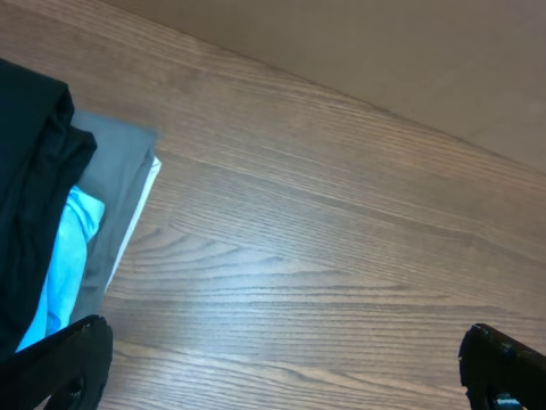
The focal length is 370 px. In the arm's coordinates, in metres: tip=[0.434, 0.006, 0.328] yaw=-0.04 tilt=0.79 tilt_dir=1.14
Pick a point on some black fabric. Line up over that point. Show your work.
Black fabric: pixel (8, 154)
Spot straight below the gripper: (175, 312)
Gap right in the image: about -0.125 m
Gap up in the image: about 0.100 m
Image right, in the arm's axes = (cos(yaw), sin(yaw)) = (cos(-0.04), sin(-0.04)) = (0.999, -0.040)
Image up, in the arm's axes = (-sin(yaw), cos(yaw)) = (0.040, 0.999)
Move = gap right * image right + gap up * image up = -0.125 * (0.999, -0.040) + 0.100 * (0.040, 0.999) = (-0.121, 0.105) m
New position = tip + move = (0.434, 0.006) + (-0.121, 0.105) = (0.313, 0.111) m
Distance to move = sqrt((-0.121)^2 + 0.105^2) = 0.160 m
Already lined up (within 0.02 m)? 0.160 >= 0.02, so no
